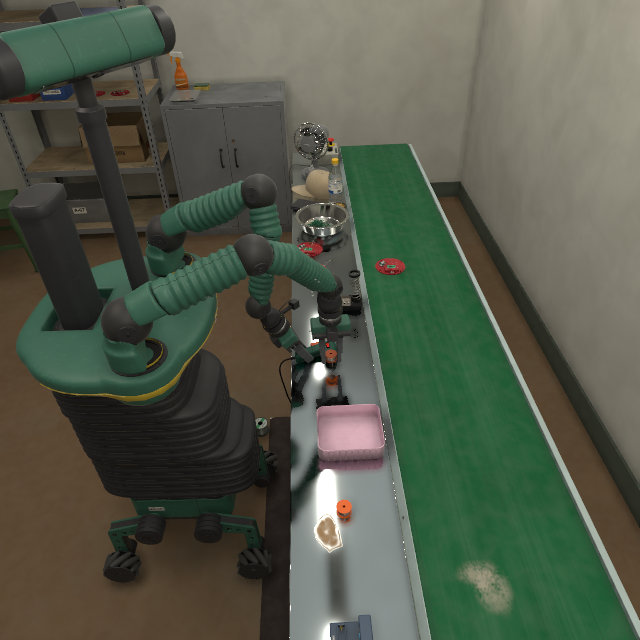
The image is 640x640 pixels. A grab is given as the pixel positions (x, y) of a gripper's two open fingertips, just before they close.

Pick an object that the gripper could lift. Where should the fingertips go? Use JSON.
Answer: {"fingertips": [[332, 510], [355, 511]]}

